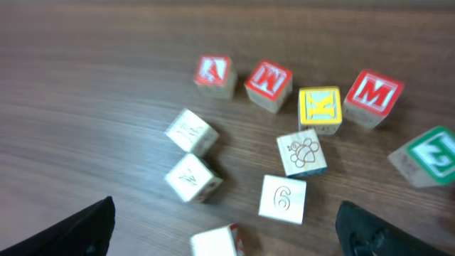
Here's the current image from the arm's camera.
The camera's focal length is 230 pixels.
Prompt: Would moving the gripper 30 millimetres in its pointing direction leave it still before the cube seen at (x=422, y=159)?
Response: yes

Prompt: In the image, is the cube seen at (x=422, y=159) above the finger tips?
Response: yes

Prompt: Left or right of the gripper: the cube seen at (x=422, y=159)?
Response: right

